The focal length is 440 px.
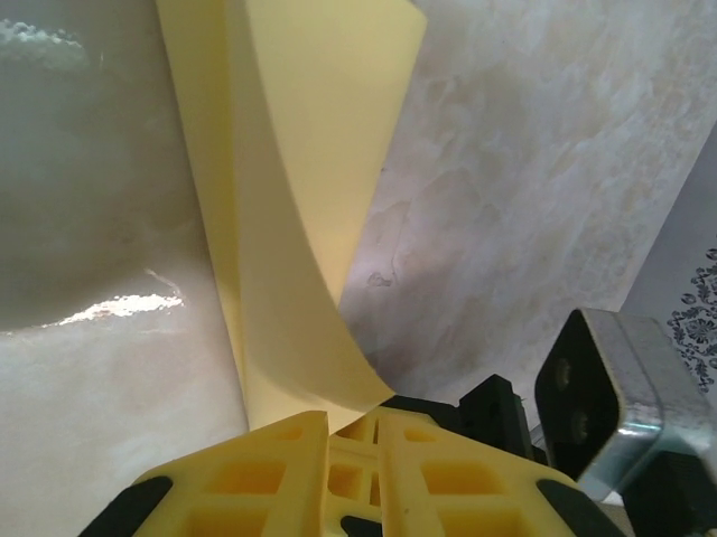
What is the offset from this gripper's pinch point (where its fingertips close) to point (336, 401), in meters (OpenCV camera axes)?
(-0.006, 0.008, 0.050)

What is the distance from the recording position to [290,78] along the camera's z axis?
4.05 inches

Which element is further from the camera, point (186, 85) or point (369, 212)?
point (369, 212)

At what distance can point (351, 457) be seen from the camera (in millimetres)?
125

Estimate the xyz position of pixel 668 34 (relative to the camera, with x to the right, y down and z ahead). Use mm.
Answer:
(180, -136, 248)

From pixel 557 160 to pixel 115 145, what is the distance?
0.675 ft

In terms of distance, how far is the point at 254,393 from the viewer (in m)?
0.14

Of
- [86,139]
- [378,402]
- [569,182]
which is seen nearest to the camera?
[86,139]

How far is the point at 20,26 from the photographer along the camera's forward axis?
0.231 ft

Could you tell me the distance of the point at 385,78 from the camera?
12.3 cm

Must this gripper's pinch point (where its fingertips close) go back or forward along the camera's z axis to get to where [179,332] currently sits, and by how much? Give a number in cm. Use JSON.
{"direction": "forward", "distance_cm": 2.2}

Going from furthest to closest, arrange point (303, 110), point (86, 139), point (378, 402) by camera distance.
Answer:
point (378, 402), point (303, 110), point (86, 139)

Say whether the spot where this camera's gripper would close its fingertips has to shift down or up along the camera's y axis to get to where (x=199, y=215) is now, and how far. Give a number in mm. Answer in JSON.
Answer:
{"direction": "up", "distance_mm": 48}

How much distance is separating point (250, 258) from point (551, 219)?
195mm

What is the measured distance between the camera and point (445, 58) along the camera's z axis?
138 mm

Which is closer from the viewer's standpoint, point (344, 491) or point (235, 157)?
point (235, 157)

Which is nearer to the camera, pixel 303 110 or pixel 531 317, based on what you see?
pixel 303 110

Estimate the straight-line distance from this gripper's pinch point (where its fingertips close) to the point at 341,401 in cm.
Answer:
5.1

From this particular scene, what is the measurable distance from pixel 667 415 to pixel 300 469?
76 mm

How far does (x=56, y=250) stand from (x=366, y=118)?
3.26 inches

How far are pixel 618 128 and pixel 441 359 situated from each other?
0.17m

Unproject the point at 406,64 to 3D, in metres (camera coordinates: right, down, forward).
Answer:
(0.016, -0.060, 0.126)

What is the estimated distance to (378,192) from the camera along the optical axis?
0.14 meters

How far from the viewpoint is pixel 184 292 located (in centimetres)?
11.2

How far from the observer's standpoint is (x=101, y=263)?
0.10 metres

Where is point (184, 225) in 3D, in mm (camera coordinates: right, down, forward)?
(-39, -11, 104)
